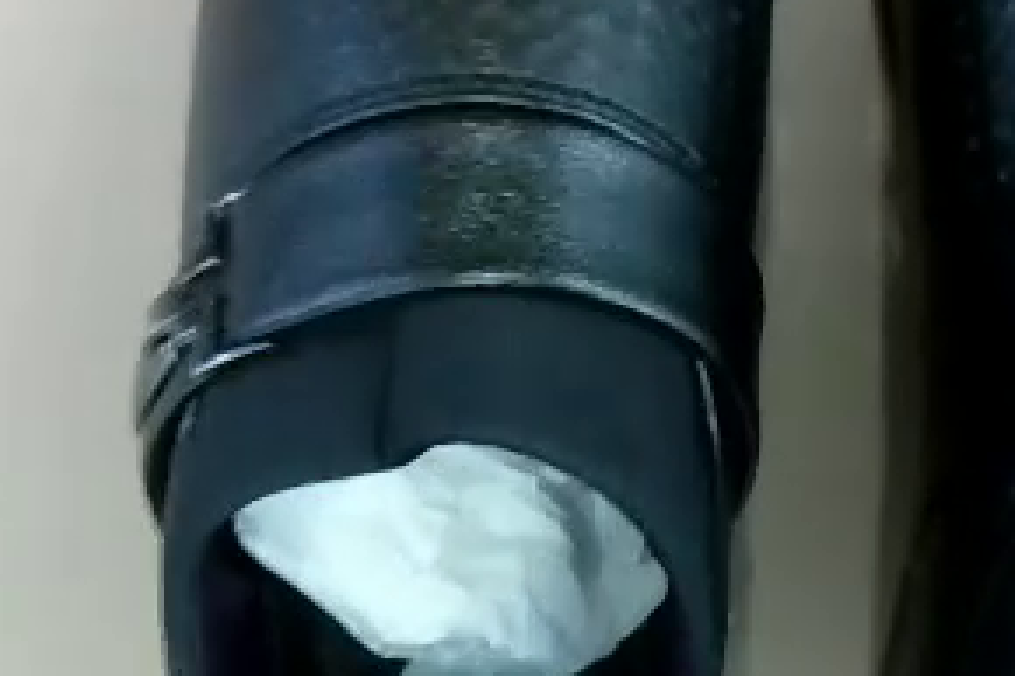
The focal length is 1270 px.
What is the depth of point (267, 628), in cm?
16.4
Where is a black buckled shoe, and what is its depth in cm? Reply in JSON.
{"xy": [484, 103], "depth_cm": 13.9}
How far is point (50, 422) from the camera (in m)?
0.225
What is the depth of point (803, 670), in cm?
24.0
